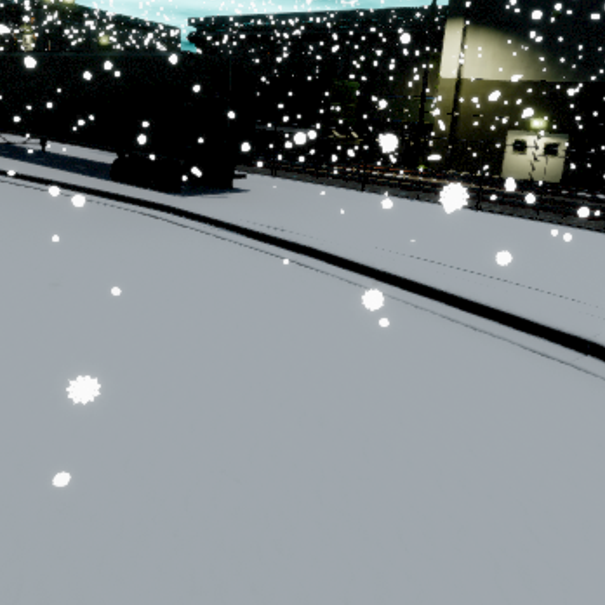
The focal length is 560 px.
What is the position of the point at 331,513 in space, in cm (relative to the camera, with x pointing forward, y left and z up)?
(389, -20, -139)

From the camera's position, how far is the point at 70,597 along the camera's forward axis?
3.16 m

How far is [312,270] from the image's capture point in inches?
378

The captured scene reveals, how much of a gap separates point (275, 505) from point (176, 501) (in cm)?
66

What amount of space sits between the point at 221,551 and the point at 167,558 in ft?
1.03

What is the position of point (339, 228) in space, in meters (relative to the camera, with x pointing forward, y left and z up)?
(11.96, -0.82, 1.65)

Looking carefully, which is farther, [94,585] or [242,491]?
[242,491]

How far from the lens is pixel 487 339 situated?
708 centimetres

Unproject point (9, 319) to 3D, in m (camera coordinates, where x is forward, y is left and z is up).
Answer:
(6.65, 3.44, -0.16)

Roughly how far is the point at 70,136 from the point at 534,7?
22.9m

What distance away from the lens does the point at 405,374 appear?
5952mm

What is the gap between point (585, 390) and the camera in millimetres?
5926

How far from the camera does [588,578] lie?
3.50 meters

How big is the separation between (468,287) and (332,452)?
4.66 metres

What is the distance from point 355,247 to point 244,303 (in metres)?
3.18

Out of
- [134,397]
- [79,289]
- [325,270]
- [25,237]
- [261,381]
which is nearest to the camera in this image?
[134,397]

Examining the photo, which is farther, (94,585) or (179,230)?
(179,230)

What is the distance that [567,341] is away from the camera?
22.5 ft

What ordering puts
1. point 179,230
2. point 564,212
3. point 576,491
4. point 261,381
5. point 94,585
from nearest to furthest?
point 94,585 → point 576,491 → point 261,381 → point 179,230 → point 564,212

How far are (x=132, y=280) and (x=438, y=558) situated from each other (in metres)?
6.15

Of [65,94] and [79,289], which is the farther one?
[65,94]

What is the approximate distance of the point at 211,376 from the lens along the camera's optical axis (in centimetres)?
564

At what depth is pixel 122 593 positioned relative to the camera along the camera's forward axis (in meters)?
3.20
